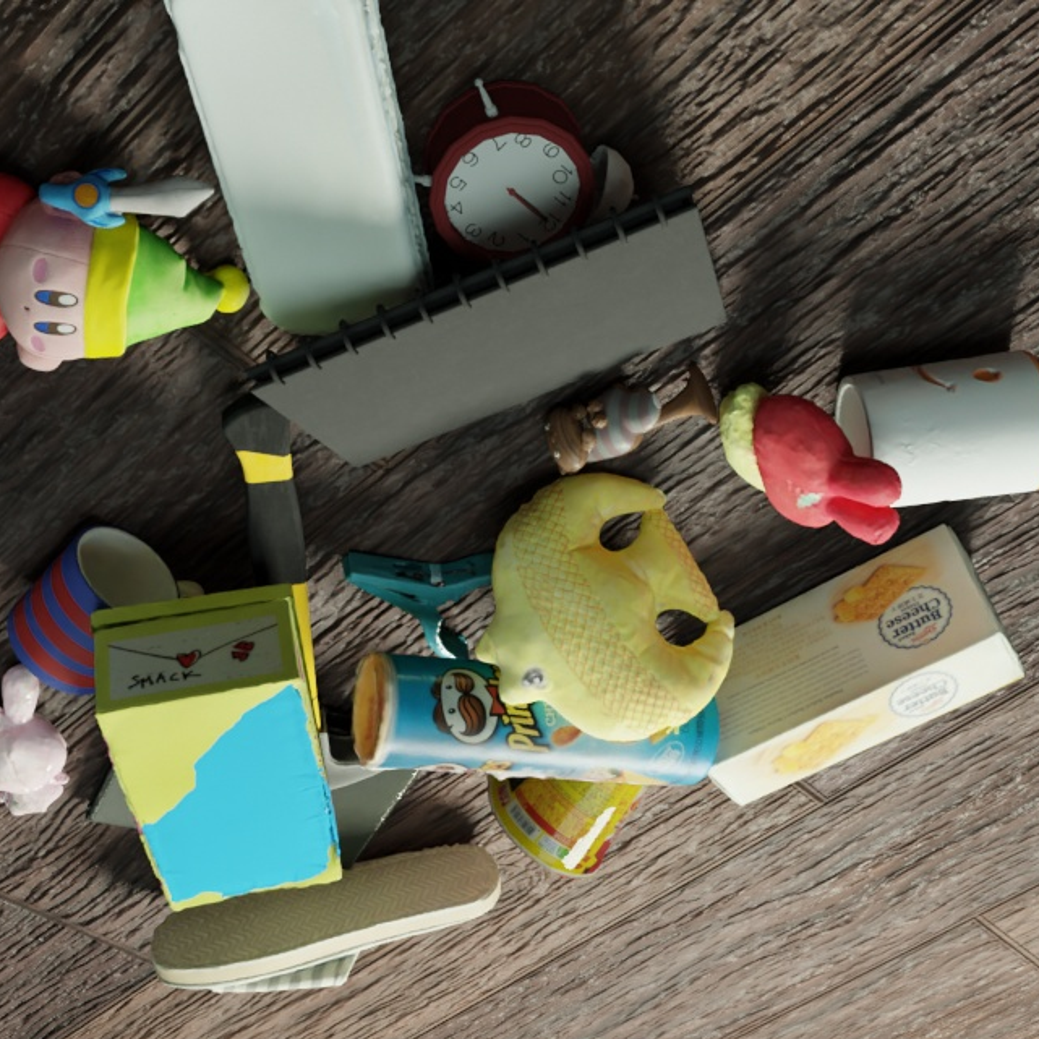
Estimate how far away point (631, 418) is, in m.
0.847
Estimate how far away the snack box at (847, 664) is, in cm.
98.8
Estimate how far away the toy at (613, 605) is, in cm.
90.4
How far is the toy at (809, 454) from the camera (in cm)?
85.0
